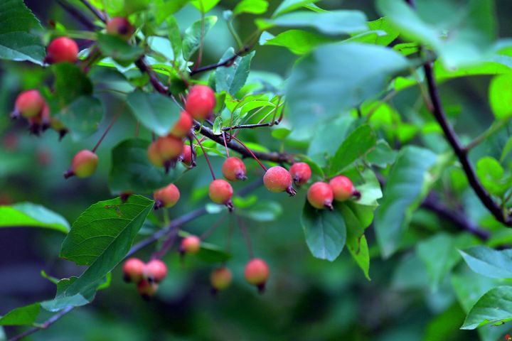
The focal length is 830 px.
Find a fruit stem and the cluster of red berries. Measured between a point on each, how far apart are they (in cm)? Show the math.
Fruit stem: at (205, 157), depth ~ 28.8 cm
Cluster of red berries: at (331, 192), depth ~ 30.0 cm
Difference across the image ~ 4.7 cm
Depth difference = 30.0 - 28.8 = 1.2 cm
Distance = sqrt(difference across the image**2 + depth difference**2) = sqrt(4.7**2 + 1.2**2) = 4.9 cm
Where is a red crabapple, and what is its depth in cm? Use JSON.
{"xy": [200, 101], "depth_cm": 24.7}
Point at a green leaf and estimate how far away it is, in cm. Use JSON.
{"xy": [338, 81], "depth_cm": 22.5}
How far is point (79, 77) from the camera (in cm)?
24.3
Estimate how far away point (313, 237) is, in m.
0.30
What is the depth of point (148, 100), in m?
0.24
